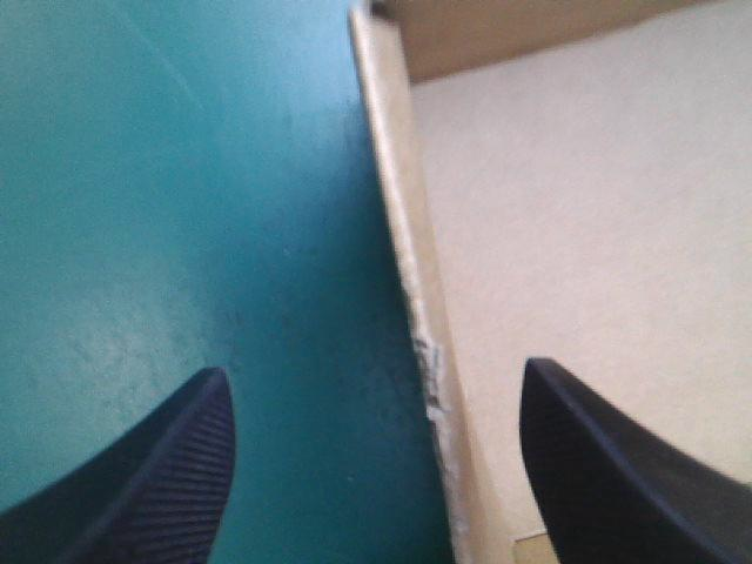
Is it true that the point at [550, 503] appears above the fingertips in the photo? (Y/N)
N
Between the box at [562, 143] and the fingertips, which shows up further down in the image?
the fingertips
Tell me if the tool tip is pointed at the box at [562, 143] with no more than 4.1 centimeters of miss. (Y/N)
N
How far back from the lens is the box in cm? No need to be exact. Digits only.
22
